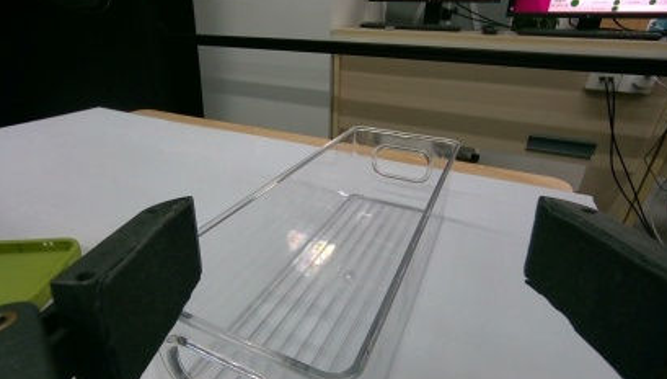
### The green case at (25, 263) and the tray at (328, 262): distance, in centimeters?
21.7 centimeters.

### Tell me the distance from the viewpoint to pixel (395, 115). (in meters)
1.497 meters.

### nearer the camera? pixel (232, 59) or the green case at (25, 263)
The green case at (25, 263).

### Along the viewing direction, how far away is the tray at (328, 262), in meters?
0.266 meters.

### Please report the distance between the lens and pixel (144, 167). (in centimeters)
42.2 centimeters.

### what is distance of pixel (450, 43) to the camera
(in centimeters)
127.3 centimeters.

